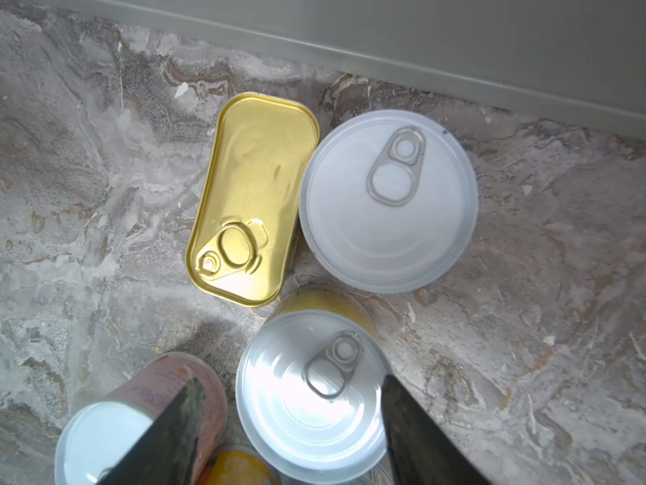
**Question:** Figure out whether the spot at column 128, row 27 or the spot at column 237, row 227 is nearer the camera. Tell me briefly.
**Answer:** I'd say the spot at column 237, row 227.

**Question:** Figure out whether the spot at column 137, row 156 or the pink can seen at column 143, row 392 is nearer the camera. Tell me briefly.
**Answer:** I'd say the pink can seen at column 143, row 392.

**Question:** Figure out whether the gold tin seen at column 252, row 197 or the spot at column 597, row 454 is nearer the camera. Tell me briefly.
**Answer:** I'd say the gold tin seen at column 252, row 197.

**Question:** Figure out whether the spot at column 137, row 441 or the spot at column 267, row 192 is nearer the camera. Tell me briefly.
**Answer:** I'd say the spot at column 137, row 441.

